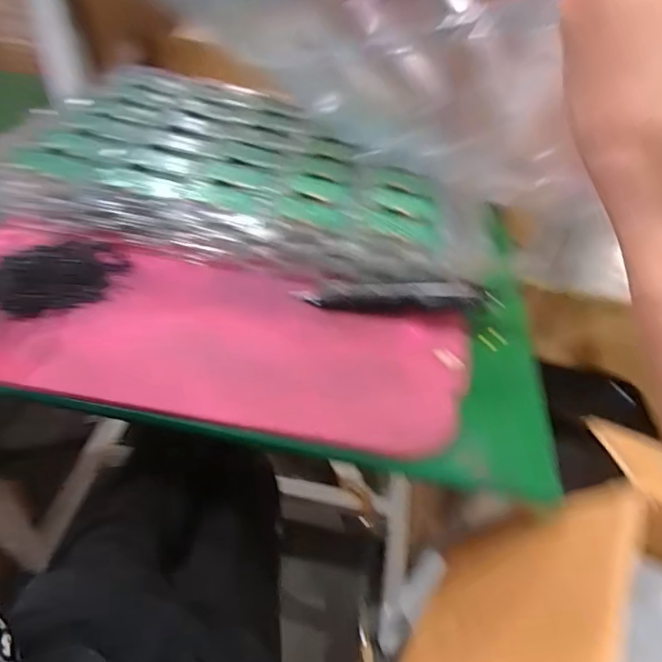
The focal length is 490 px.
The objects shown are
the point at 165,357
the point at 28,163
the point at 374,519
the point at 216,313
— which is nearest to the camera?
the point at 165,357

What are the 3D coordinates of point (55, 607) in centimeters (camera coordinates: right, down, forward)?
(-27.4, 27.4, 48.9)

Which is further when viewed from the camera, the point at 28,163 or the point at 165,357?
the point at 28,163

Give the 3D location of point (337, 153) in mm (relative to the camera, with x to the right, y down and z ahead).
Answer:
(10, -285, 791)

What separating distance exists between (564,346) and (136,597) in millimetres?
1112

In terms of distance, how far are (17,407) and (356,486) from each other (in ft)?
2.891

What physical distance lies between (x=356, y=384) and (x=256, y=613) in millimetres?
250

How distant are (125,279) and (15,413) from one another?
884 mm

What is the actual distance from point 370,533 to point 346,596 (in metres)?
0.144

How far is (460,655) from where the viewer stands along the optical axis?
0.469m

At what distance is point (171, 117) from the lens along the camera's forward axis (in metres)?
0.849

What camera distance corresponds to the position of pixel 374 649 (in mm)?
999

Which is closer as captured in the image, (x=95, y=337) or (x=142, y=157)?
(x=95, y=337)

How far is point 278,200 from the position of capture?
0.657 meters

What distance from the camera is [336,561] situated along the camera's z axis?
1.151 metres

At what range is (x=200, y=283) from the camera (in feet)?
2.028

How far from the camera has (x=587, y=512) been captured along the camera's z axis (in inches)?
18.33

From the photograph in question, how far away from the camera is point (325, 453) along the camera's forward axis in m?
0.478

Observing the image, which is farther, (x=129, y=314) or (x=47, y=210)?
(x=47, y=210)

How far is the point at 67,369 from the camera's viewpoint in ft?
1.656

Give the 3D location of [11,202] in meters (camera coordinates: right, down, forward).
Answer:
(-0.407, -0.164, 0.630)

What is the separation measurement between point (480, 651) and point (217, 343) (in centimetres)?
39.6

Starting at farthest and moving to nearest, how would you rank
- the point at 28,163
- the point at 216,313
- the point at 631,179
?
the point at 28,163 → the point at 216,313 → the point at 631,179
